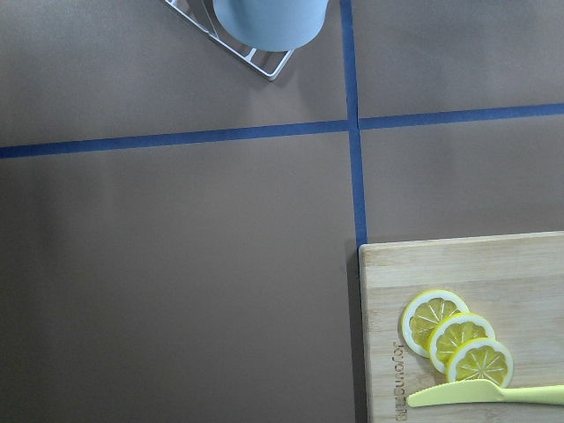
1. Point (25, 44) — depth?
Around 0.360 meters
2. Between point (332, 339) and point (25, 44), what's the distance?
Around 0.378 meters
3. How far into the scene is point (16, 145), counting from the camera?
Around 0.363 meters
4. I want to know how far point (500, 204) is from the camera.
Around 0.363 meters
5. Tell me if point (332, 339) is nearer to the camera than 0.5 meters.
Yes
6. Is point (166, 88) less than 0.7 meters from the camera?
Yes
